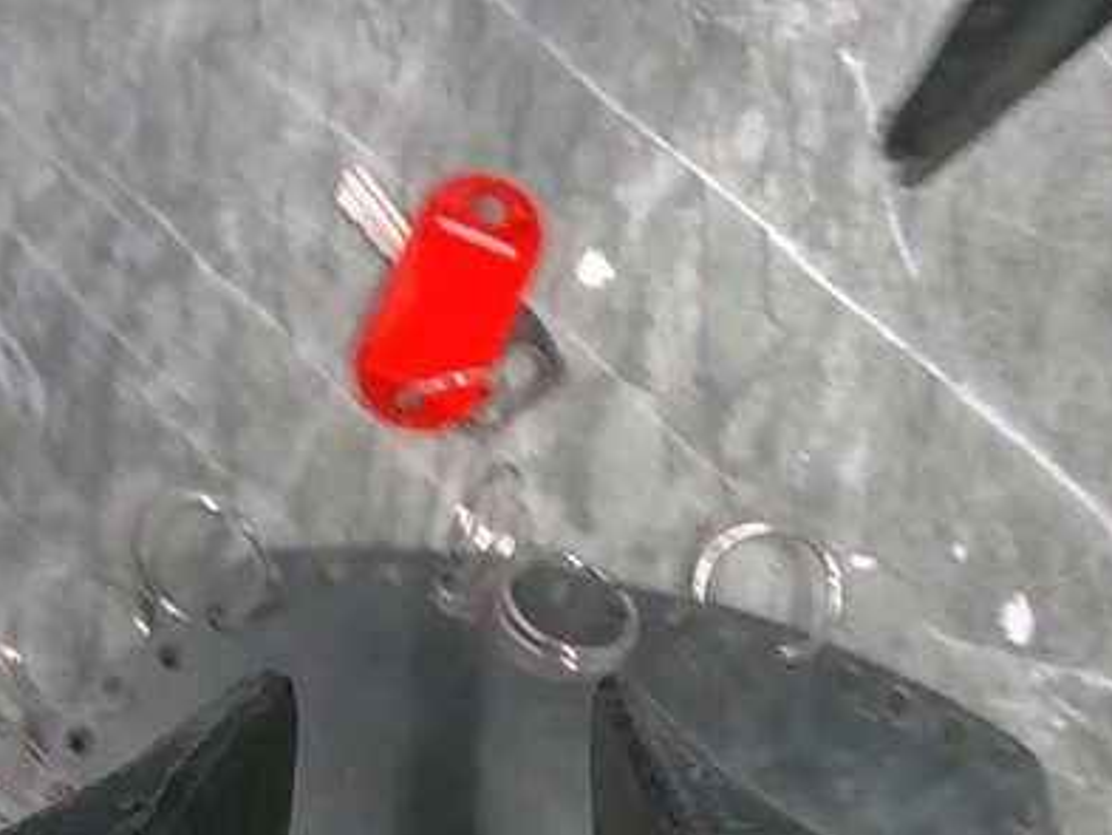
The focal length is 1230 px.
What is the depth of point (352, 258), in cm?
21.1
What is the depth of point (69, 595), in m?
0.196
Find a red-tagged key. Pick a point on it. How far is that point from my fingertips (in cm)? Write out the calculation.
Where the fingertips would meet: at (439, 692), depth ~ 14.9 cm
Red-tagged key: at (462, 270), depth ~ 20.8 cm
Forward = object depth - fingertip depth = 20.8 - 14.9 = 5.9 cm
Right of the fingertips ~ 0.2 cm
Down from the fingertips ~ -6.5 cm
Total distance = sqrt(forward**2 + right**2 + down**2) = sqrt(5.9**2 + 0.2**2 + (-6.5)**2) = 8.8 cm
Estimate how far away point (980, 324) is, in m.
0.220
